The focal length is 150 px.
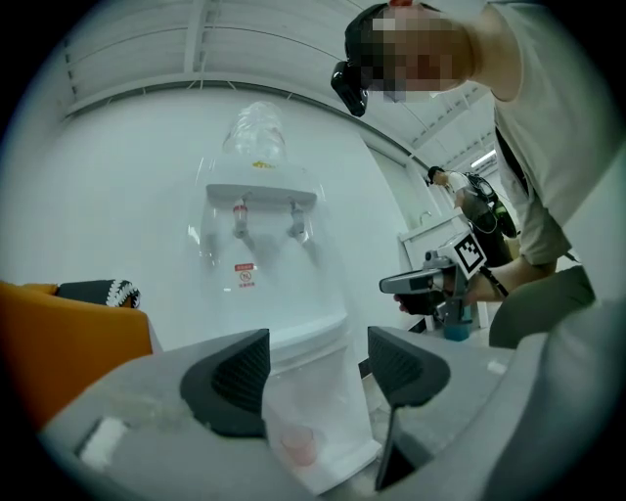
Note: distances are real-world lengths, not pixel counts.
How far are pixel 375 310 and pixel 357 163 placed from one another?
1.123 metres

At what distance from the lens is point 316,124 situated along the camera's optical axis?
1.041m

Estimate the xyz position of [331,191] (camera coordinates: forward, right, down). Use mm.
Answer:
(872, 92, -388)

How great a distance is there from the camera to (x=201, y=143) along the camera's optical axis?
0.595 m

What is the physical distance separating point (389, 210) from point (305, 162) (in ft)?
2.455

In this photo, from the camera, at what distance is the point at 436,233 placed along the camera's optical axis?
879 mm

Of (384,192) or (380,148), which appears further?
(380,148)

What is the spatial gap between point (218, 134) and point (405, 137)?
3.012 metres

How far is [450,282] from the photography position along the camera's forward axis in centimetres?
17.9

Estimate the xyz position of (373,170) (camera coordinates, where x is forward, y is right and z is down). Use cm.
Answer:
(118.0, 51.3, -75.0)

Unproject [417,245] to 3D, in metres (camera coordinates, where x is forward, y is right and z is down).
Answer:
(1.015, 0.783, -0.067)

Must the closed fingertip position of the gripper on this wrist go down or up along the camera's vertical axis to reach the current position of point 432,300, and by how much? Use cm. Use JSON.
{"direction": "down", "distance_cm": 3.0}

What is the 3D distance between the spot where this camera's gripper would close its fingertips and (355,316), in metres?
0.698

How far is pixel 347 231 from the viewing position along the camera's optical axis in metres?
0.843

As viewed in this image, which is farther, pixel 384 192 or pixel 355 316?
pixel 384 192

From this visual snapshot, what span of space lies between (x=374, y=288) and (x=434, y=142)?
11.245 feet

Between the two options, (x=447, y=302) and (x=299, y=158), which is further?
(x=299, y=158)

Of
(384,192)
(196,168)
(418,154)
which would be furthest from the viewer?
(418,154)

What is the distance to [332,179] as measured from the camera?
90.8cm

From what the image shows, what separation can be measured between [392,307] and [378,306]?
5.62 inches

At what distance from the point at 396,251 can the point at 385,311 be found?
0.440 m

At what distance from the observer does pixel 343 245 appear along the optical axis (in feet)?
2.633

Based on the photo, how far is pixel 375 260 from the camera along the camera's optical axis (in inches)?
34.62

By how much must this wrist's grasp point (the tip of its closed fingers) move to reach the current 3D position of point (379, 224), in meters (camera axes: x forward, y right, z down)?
(0.879, 0.437, -0.260)

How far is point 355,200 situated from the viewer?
0.948 m

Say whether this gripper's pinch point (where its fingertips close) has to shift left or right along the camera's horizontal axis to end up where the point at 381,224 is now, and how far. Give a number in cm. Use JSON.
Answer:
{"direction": "right", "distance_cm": 46.8}

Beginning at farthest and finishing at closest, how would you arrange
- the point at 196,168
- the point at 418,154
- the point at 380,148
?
the point at 418,154
the point at 380,148
the point at 196,168
